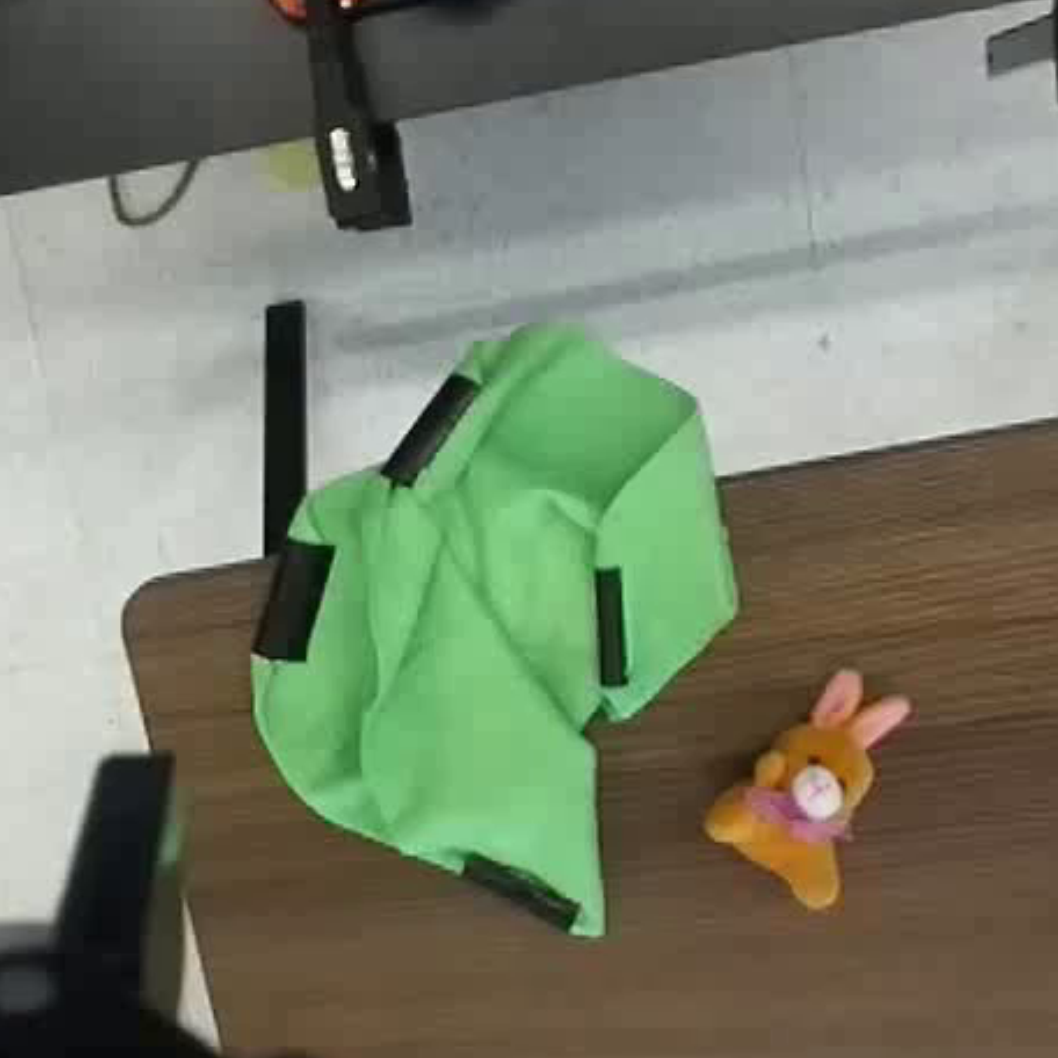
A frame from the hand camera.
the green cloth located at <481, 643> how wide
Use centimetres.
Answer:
Roughly 16.4 centimetres
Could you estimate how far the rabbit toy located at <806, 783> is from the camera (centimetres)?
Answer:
Roughly 64.6 centimetres
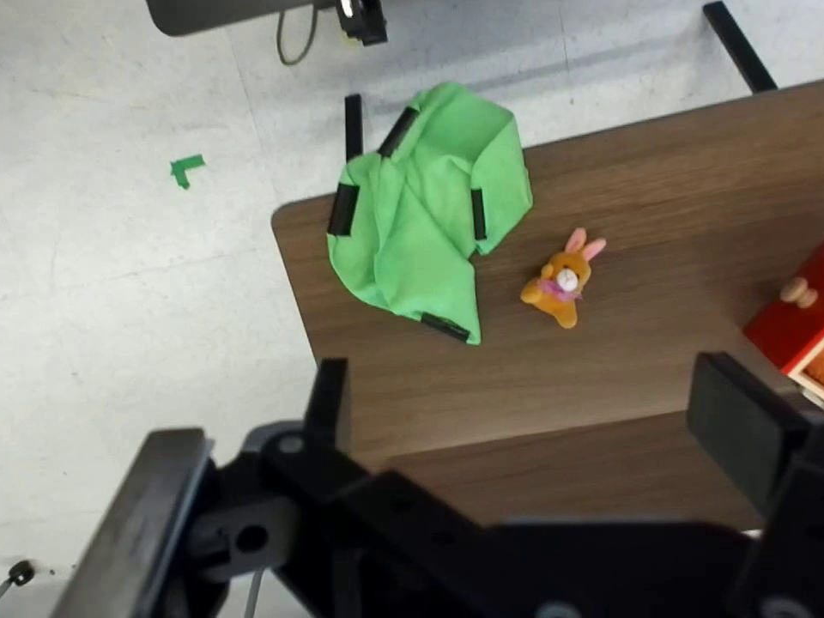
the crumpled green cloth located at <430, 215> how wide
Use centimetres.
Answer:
Roughly 16.4 centimetres
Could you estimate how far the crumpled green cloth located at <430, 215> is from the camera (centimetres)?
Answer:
Roughly 57.3 centimetres
